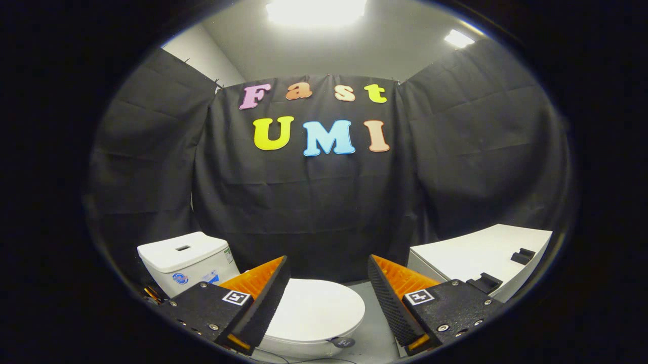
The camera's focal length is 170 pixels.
Prompt: Can you tell how far point (x=387, y=208) is from the camera? [cm] A rough figure will do. Digits only.
Response: 117

Prompt: dist point (x=326, y=115) to point (x=335, y=122)? [cm] A rough figure will do. Digits only.
Response: 11

Prompt: Tell me how far into the scene point (x=342, y=253) sits, measured from the camera. [cm] A rough figure will do. Digits only.
Response: 109

Prompt: Determine whether point (x=326, y=115) is located at a distance greater than 60 cm from the camera.
Response: Yes.

